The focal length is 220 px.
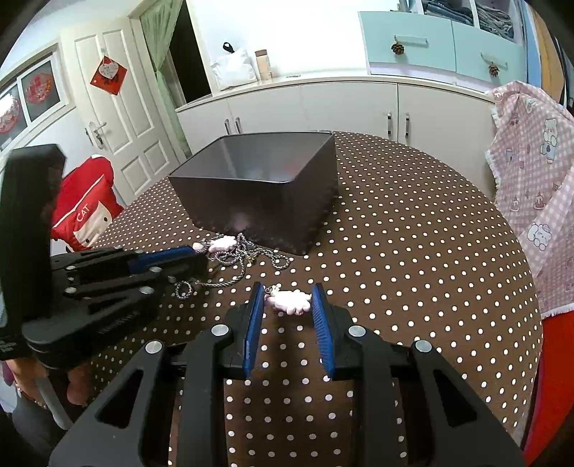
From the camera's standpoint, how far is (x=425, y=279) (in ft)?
0.442

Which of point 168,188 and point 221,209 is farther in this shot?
point 168,188

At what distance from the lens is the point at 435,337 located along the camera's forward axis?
0.103 metres

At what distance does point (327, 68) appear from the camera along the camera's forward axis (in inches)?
38.11

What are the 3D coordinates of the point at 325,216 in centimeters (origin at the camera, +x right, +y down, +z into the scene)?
(3.4, -1.6, 19.6)

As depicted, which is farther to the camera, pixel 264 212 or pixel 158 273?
pixel 264 212

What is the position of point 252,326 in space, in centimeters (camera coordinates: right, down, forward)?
(-1.4, 3.7, 8.3)

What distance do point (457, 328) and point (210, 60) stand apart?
5.713 feet

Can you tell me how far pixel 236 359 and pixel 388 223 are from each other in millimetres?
165

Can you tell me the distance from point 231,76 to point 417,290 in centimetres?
143.6

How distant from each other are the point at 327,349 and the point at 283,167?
201mm

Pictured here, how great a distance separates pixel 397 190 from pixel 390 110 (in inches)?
25.72

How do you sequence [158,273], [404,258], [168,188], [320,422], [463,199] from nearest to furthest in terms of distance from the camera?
[320,422] → [158,273] → [404,258] → [463,199] → [168,188]

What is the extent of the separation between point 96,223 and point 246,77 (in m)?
1.132

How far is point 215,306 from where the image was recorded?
15.4 cm

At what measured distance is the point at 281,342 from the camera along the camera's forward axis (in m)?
0.126

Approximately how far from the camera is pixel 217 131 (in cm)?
102.7

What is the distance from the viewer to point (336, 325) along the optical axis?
0.084 meters

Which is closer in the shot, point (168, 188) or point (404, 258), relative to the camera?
point (404, 258)

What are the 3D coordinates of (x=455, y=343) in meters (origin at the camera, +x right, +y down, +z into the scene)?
(0.104, 0.067, 0.095)

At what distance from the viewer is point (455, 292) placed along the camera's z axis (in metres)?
0.119

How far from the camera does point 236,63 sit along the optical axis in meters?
1.016

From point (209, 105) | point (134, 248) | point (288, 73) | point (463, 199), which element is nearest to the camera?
point (463, 199)
